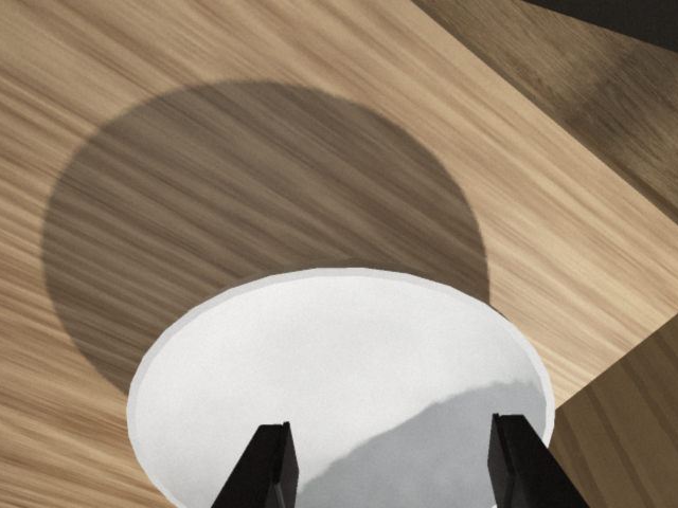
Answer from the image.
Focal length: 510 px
The surface at [192, 363] appears at a camera distance of 20.1 cm.
Of the two, the surface at [58, 374] and the surface at [564, 116], the one nearest the camera is the surface at [58, 374].
The picture puts the bowl @ [341, 384] at a depth of 22.3 cm.
